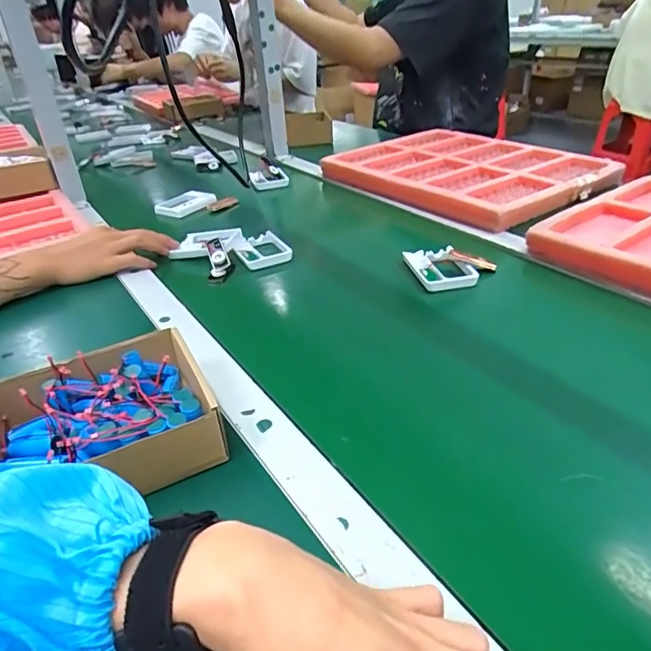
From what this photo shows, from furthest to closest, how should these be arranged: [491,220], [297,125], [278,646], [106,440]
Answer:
[297,125] > [491,220] > [106,440] > [278,646]

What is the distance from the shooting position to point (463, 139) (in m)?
1.090

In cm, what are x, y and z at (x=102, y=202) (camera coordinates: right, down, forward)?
(-56.6, -31.2, 130.7)

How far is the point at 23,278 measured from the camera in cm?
65.0

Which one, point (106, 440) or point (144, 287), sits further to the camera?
point (144, 287)

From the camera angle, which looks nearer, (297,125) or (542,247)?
(542,247)

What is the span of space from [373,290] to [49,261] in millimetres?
428

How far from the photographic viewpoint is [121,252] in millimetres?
706

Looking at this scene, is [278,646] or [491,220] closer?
[278,646]

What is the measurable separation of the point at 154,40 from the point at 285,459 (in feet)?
8.887

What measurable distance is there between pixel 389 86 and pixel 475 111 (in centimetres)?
29.0

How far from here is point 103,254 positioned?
2.249ft

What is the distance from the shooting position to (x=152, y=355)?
0.468 metres

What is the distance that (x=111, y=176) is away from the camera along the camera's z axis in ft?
4.146

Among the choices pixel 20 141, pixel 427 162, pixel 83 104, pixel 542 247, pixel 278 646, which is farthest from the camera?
pixel 83 104

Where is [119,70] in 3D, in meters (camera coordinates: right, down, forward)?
(-0.915, -1.132, 2.284)

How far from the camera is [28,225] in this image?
81.1 centimetres

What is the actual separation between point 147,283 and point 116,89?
1966 millimetres

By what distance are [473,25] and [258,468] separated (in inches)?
46.23

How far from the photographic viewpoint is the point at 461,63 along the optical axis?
1228mm

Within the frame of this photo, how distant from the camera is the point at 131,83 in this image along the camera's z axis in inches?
93.07

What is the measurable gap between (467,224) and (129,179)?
34.59 inches

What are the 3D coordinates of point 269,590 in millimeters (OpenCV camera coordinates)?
(-22, 102, 199)
